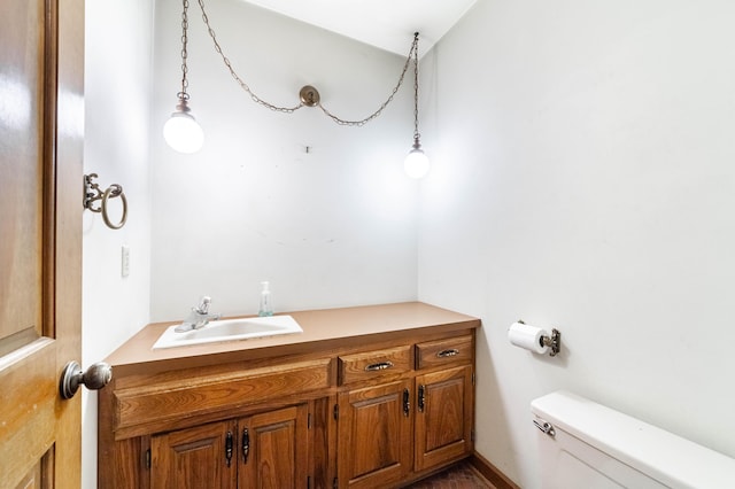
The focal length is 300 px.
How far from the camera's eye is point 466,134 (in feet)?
5.90

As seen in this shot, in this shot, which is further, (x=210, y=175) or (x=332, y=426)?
(x=210, y=175)

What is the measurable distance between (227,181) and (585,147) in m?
1.74

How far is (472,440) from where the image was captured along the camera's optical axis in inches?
67.1

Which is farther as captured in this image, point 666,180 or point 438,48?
point 438,48

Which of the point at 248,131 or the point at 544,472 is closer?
the point at 544,472

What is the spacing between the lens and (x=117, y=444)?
3.36 feet

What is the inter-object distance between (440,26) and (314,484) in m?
2.59

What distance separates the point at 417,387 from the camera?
1.54 meters

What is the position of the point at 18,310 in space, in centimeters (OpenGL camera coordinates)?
(-56, -11, -48)

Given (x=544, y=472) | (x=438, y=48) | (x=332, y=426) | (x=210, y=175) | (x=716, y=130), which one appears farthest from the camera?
(x=438, y=48)

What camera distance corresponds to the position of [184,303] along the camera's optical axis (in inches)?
63.6

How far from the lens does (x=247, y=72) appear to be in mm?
1753

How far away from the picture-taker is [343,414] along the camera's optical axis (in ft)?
4.46

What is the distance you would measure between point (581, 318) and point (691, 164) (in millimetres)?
629

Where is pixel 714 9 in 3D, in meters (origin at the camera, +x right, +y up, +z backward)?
(1.02, 0.69, -0.88)

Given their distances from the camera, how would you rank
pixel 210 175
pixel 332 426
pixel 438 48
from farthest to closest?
pixel 438 48, pixel 210 175, pixel 332 426

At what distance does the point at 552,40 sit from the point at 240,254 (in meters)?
1.88

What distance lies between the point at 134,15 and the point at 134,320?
4.45 ft

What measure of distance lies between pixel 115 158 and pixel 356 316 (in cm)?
133

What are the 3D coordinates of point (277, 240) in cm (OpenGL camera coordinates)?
(-55, 2, -183)

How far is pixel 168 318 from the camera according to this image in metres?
1.59

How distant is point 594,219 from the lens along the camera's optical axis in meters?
1.18
